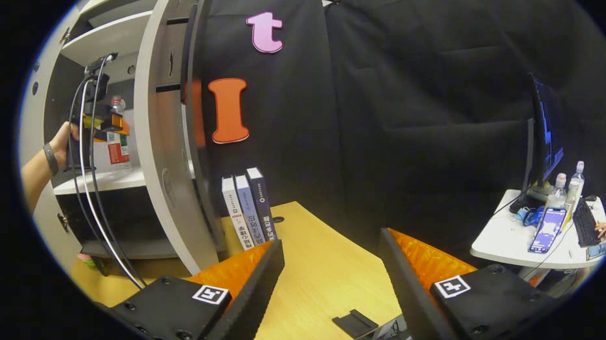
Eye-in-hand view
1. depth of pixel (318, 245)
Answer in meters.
0.650 m
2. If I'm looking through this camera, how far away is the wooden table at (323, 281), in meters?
0.475 m
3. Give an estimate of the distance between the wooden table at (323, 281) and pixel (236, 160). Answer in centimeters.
62.8 cm
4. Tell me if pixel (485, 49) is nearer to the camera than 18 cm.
No
